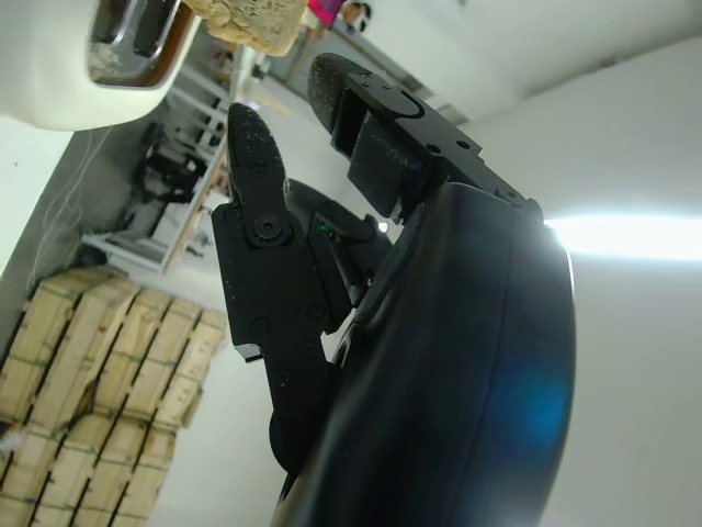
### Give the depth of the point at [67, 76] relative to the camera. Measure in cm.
8.0

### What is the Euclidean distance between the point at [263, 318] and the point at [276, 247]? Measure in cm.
1.7

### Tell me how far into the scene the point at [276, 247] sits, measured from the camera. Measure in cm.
7.9

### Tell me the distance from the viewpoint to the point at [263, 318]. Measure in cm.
7.4

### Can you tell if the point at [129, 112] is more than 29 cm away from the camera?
nope

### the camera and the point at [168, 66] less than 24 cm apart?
yep

